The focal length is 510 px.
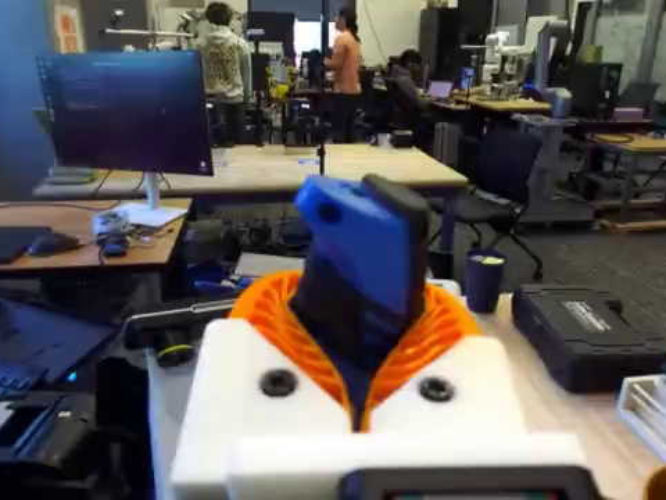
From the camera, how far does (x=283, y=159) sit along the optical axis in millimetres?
2671

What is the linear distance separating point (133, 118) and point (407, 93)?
3.659 metres

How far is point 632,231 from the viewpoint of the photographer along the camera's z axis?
4.157m

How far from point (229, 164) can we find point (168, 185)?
454mm

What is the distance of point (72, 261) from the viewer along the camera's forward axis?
1363 mm

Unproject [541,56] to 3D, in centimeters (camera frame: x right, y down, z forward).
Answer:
(187.2, -173.8, 445.9)

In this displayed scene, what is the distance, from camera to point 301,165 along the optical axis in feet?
8.204

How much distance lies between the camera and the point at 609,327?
75.7 centimetres

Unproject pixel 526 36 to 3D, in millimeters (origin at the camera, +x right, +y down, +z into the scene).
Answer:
(2087, -2300, 5364)

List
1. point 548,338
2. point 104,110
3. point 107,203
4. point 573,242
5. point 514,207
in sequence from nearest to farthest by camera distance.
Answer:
point 548,338
point 104,110
point 107,203
point 514,207
point 573,242

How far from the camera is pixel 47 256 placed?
1.396 metres

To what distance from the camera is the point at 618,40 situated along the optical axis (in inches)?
211.17

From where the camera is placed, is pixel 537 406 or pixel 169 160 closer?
pixel 537 406

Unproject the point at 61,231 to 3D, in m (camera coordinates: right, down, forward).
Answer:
(-0.827, -0.058, 1.572)

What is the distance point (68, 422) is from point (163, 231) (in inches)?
52.39

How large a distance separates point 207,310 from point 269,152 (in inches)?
103.11

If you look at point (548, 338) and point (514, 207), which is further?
point (514, 207)

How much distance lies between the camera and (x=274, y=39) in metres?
5.195

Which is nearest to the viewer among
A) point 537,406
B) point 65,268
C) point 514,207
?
point 537,406

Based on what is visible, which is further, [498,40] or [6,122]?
[498,40]

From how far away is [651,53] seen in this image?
5.053 meters

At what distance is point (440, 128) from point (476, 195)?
146.0cm

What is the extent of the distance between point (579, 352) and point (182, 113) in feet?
4.405
